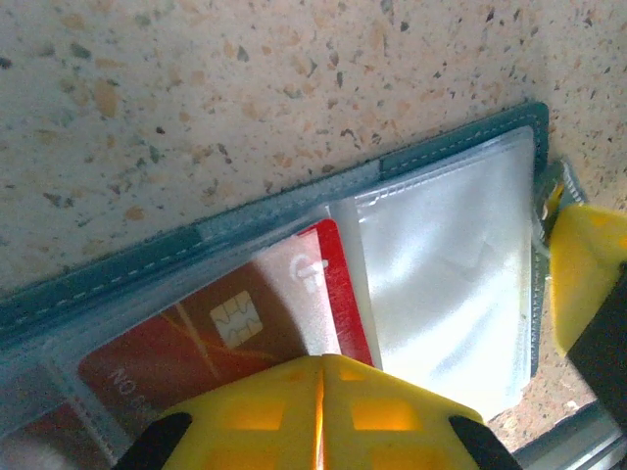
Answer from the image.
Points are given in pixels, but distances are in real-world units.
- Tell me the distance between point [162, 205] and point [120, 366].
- approx 32 mm
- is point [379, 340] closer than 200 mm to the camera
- yep
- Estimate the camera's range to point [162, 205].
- It's 71 mm away.
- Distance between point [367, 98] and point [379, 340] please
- They're about 62 mm apart.
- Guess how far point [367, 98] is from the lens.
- About 83 mm from the camera.
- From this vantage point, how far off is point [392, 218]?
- Around 92 mm.
